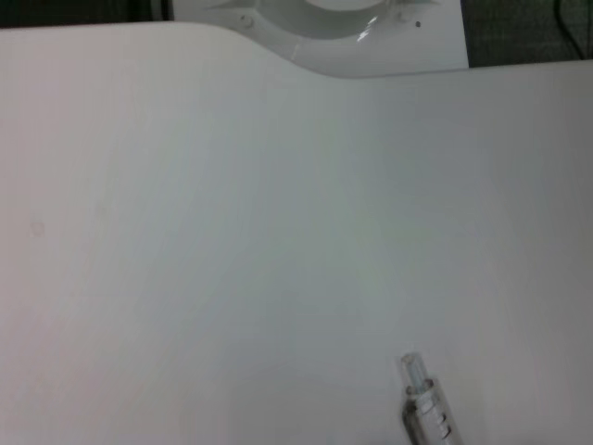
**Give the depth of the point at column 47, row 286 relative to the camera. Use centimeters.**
Approx. 18.9 centimeters

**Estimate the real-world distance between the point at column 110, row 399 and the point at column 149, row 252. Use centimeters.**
Approx. 5.1 centimeters

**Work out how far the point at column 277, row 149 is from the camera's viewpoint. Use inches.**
Approx. 8.2 inches

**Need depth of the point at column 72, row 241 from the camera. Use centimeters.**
Approx. 19.2 centimeters

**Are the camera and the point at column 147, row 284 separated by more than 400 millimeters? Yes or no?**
No

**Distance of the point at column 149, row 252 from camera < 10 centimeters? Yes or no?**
No

